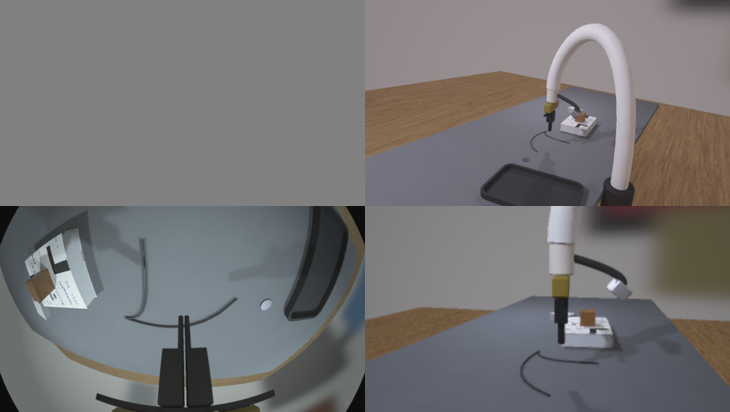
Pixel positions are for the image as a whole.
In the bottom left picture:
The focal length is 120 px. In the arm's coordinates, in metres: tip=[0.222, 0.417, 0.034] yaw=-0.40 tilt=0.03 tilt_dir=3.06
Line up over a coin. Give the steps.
Coin: pixel (266, 304)
Where the gripper would land: (184, 289)
Offset right in the image ≈ 0.149 m
Offset up in the image ≈ -0.026 m
Image right, in the arm's axes = (cos(yaw), sin(yaw)) = (cos(-0.40), sin(-0.40)) = (0.921, -0.389)
Image up, in the arm's axes = (-sin(yaw), cos(yaw)) = (0.389, 0.921)
Move = offset right · image right + offset up · image up = 0.149 · (0.921, -0.389) + (-0.026) · (0.389, 0.921) = (0.127, -0.082) m
New position = tip + move = (0.222, 0.417) + (0.127, -0.082) = (0.349, 0.335) m
Length of the move = √(0.127² + (-0.082)²) = 0.151 m
Lined up to begin with (within 0.02 m)? 0.151 ≥ 0.02, so no
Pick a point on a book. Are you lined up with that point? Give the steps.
Book: pixel (64, 271)
Where the gripper would land: (184, 289)
Offset right in the image ≈ -0.172 m
Offset up in the image ≈ 0.066 m
Image right, in the arm's axes = (cos(yaw), sin(yaw)) = (cos(-0.40), sin(-0.40)) = (0.921, -0.389)
Image up, in the arm's axes = (-sin(yaw), cos(yaw)) = (0.389, 0.921)
Move = offset right · image right + offset up · image up = -0.172 · (0.921, -0.389) + 0.066 · (0.389, 0.921) = (-0.133, 0.128) m
New position = tip + move = (0.222, 0.417) + (-0.133, 0.128) = (0.089, 0.545) m
Length of the move = √((-0.133)² + 0.128²) = 0.185 m
Lined up (within 0.02 m)? 0.185 ≥ 0.02, so no
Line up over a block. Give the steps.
Block: pixel (47, 310)
Where the gripper would land: (184, 289)
Offset right in the image ≈ -0.421 m
Offset up in the image ≈ -0.031 m
Image right, in the arm's axes = (cos(yaw), sin(yaw)) = (cos(-0.40), sin(-0.40)) = (0.921, -0.389)
Image up, in the arm's axes = (-sin(yaw), cos(yaw)) = (0.389, 0.921)
Move = offset right · image right + offset up · image up = -0.421 · (0.921, -0.389) + (-0.031) · (0.389, 0.921) = (-0.400, 0.135) m
New position = tip + move = (0.222, 0.417) + (-0.400, 0.135) = (-0.178, 0.552) m
Length of the move = √((-0.400)² + 0.135²) = 0.422 m
Lined up to begin with (within 0.02 m)? 0.422 ≥ 0.02, so no
